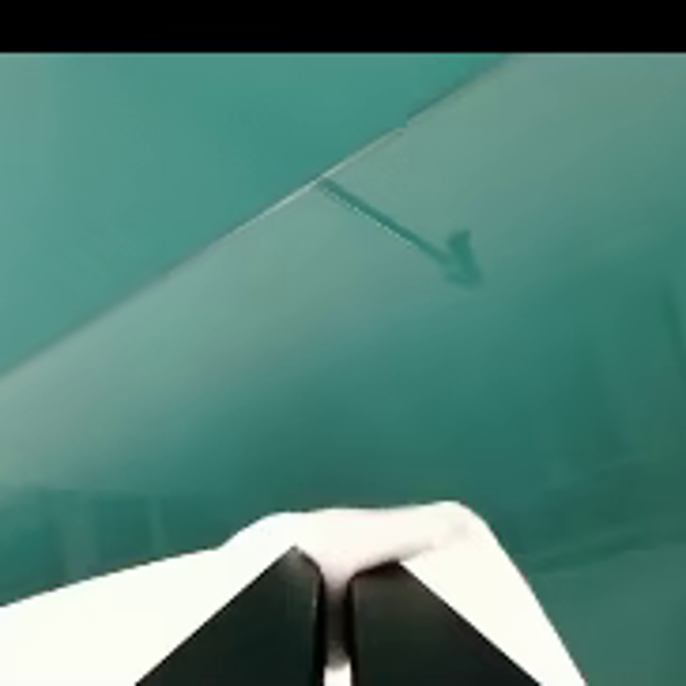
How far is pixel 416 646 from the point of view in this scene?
111 millimetres

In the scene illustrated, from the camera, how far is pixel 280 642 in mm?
113

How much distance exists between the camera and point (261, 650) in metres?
0.11

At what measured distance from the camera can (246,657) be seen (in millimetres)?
108

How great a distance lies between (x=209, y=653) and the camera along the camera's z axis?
10.9 cm

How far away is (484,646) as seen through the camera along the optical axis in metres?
0.11
